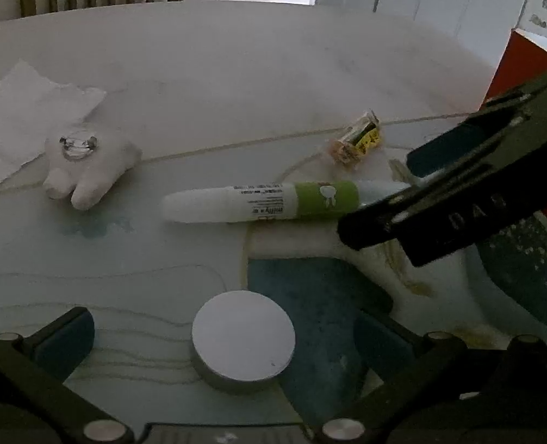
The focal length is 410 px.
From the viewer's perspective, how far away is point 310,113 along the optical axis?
29.8cm

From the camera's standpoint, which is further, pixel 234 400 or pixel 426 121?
pixel 426 121

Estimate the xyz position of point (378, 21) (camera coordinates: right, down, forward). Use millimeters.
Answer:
(165, -297, 545)

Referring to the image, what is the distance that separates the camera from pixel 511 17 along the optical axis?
1660mm

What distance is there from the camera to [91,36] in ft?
1.090

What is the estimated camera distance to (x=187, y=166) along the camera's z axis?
0.751 ft

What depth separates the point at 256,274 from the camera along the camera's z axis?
0.186 meters

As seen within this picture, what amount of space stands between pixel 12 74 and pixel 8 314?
0.734 feet

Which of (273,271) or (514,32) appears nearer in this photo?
(273,271)

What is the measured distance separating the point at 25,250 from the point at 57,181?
3.7 cm

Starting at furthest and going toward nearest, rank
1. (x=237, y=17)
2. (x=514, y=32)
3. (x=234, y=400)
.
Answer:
(x=237, y=17) > (x=514, y=32) > (x=234, y=400)

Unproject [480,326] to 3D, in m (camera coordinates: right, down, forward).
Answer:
(0.110, 0.055, 0.190)

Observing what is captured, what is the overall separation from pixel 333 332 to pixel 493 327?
0.095 metres

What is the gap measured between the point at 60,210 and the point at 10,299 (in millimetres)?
57

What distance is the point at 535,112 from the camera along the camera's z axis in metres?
0.142

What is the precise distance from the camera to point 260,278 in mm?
185

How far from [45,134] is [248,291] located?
16.6 cm

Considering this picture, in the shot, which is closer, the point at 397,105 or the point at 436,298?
the point at 436,298

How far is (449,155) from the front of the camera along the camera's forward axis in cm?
23.4

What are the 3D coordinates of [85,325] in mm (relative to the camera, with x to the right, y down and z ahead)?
(-63, 36, 125)

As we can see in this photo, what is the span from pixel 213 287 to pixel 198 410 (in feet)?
0.187

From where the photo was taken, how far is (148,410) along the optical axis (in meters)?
0.132

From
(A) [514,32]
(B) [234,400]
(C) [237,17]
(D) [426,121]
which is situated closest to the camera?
(B) [234,400]
